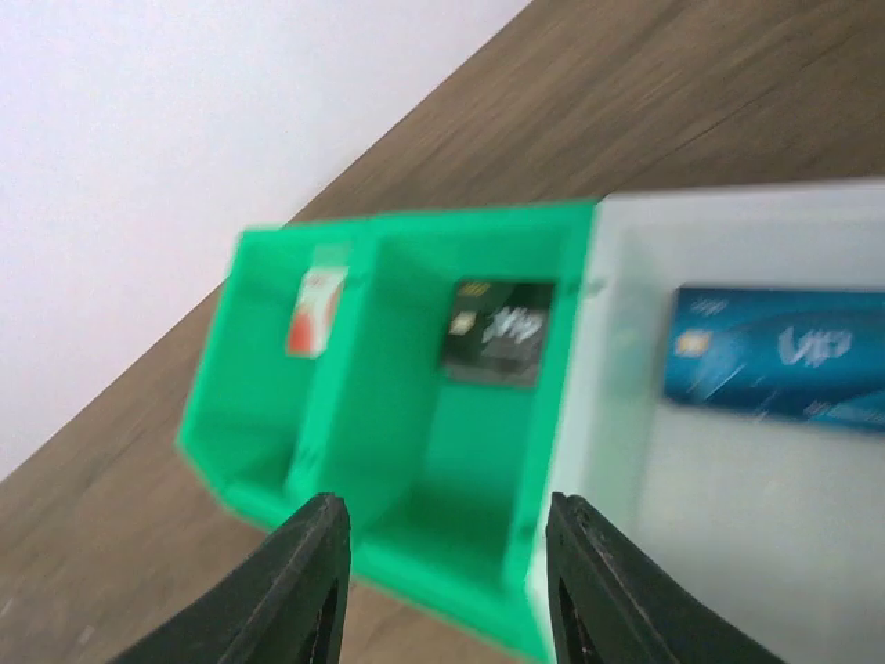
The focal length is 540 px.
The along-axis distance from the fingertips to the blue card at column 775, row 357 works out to 118 millimetres.
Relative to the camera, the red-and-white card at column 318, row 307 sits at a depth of 358 millimetres.
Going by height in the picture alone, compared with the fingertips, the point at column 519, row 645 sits lower.
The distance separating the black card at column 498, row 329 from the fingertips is 199 millimetres.
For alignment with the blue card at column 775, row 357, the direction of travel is right.
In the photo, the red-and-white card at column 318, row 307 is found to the left of the gripper.
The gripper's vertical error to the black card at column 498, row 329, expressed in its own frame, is 50 millimetres down.
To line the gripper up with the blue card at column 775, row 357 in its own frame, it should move 129 millimetres to the right and 27 millimetres down.
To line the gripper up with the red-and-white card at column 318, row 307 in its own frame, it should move 85 millimetres to the left and 66 millimetres down.
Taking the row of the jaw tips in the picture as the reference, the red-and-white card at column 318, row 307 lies above it.
